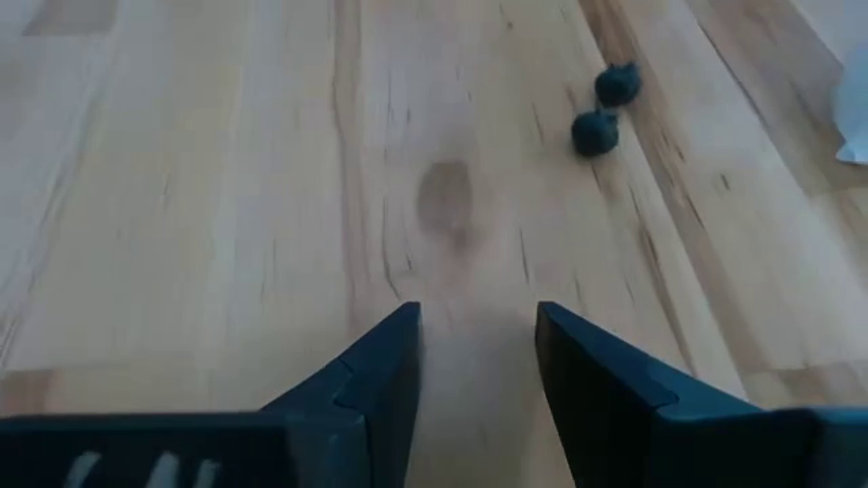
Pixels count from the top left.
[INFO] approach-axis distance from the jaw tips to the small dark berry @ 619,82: 2 in
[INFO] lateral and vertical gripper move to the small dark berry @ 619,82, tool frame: 2 in to the right; 2 in up
